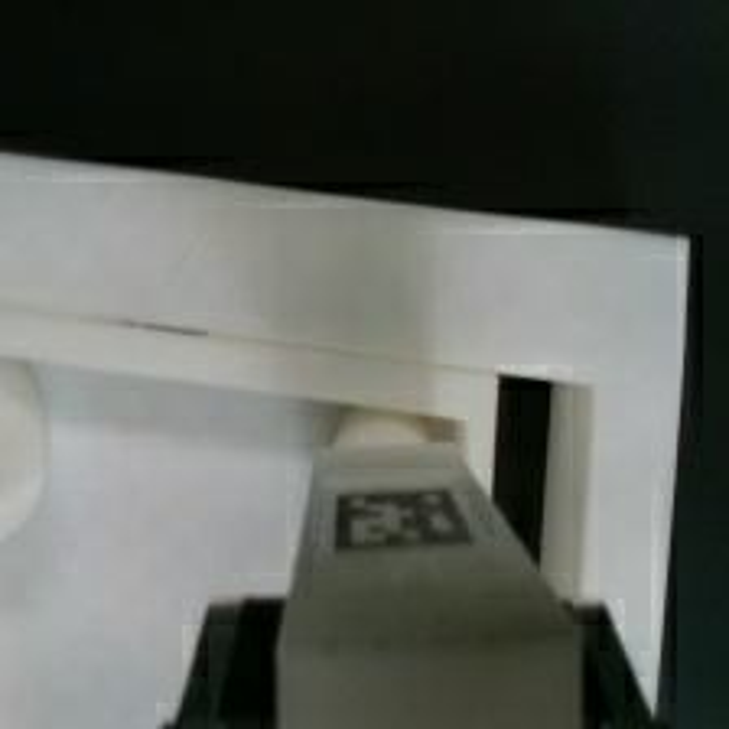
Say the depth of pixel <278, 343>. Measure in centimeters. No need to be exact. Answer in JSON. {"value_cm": 12}
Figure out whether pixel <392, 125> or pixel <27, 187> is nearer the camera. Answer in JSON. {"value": "pixel <27, 187>"}
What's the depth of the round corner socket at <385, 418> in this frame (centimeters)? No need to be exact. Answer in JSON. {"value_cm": 13}
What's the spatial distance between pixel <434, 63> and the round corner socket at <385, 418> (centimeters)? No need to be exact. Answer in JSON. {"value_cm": 6}
